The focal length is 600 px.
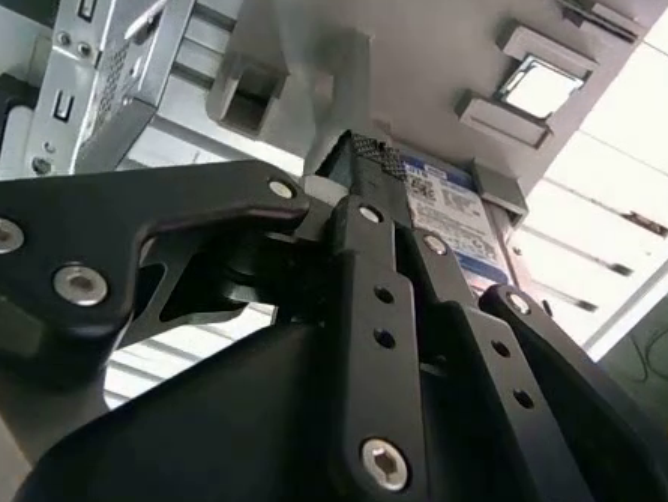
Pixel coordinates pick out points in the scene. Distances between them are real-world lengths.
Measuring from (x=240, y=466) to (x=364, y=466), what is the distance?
13 mm

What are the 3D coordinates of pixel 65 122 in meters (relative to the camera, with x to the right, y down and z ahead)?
(-0.092, -0.044, 0.198)

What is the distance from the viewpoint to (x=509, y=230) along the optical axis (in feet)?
1.150

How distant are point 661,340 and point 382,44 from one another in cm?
157.0

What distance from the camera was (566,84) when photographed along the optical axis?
342mm

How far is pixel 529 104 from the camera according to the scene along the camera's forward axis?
13.91 inches

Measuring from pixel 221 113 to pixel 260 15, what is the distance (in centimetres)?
6.2

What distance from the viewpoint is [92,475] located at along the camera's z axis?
5.7 centimetres

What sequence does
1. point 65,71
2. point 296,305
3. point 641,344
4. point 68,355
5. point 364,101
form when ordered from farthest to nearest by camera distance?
1. point 641,344
2. point 364,101
3. point 65,71
4. point 296,305
5. point 68,355

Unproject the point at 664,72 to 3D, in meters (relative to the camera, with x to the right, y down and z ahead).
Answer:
(0.201, -0.108, 0.355)

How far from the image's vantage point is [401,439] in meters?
0.070

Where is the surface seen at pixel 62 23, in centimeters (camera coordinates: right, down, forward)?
(-8.5, -7.1, 17.8)

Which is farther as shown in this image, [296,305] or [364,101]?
[364,101]

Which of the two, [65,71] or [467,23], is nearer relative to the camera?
[65,71]

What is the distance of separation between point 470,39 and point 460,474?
0.306 m

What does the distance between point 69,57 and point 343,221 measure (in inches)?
4.87

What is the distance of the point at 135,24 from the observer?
209mm

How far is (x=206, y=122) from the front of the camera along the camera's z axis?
0.383m

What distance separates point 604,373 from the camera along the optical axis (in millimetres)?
109

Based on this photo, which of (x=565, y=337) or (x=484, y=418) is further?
(x=565, y=337)

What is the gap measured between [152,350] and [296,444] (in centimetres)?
46.8

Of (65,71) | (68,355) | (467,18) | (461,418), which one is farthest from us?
(467,18)

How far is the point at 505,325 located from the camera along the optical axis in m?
0.103
